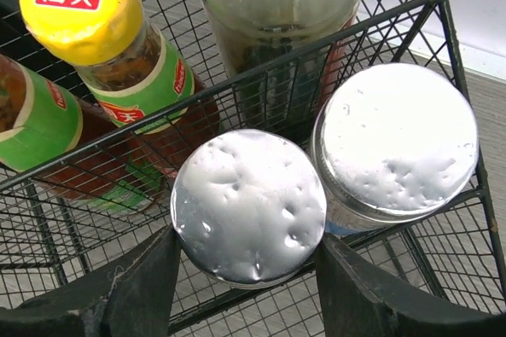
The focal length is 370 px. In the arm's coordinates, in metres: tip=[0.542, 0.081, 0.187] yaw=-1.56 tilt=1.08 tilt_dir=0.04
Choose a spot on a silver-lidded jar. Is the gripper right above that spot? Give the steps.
Silver-lidded jar: at (248, 196)
Spot straight below the gripper: (247, 237)
Gap right in the picture ≈ 0.003 m
Gap up in the picture ≈ 0.010 m
Picture right, in the arm's axes = (cos(yaw), sin(yaw)) = (cos(-1.56), sin(-1.56)) = (0.011, -1.000)
Picture up, in the arm's axes = (-sin(yaw), cos(yaw)) = (1.000, 0.011)
Move = gap right × picture right + gap up × picture up = 0.003 × (0.011, -1.000) + 0.010 × (1.000, 0.011) = (0.010, -0.003) m
New position = tip + move = (0.542, 0.081) + (0.010, -0.003) = (0.552, 0.078) m
Distance to move = √(0.010² + (-0.003)²) = 0.010 m
Lined up (within 0.02 m)? 0.010 < 0.02, so yes
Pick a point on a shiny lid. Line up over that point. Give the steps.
Shiny lid: at (85, 23)
Spot straight below the gripper: (247, 237)
Gap right in the picture ≈ -0.041 m
Gap up in the picture ≈ 0.052 m
Picture right, in the arm's axes = (cos(yaw), sin(yaw)) = (cos(-1.56), sin(-1.56)) = (0.011, -1.000)
Picture up, in the arm's axes = (-sin(yaw), cos(yaw)) = (1.000, 0.011)
Move = gap right × picture right + gap up × picture up = -0.041 × (0.011, -1.000) + 0.052 × (1.000, 0.011) = (0.052, 0.042) m
New position = tip + move = (0.542, 0.081) + (0.052, 0.042) = (0.594, 0.123) m
Distance to move = √(0.052² + 0.042²) = 0.067 m
Lined up before moving (within 0.02 m)? 0.067 ≥ 0.02, so no
